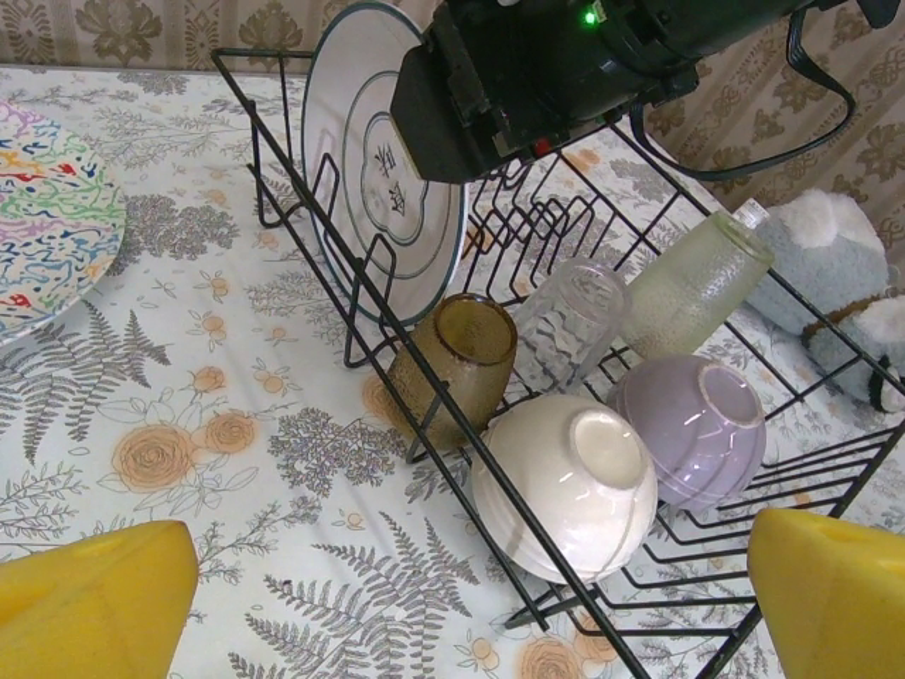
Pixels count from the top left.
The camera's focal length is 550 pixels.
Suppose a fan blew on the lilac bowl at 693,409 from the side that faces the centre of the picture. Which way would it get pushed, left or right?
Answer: Right.
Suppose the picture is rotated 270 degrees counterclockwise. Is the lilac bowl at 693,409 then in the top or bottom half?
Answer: Bottom.
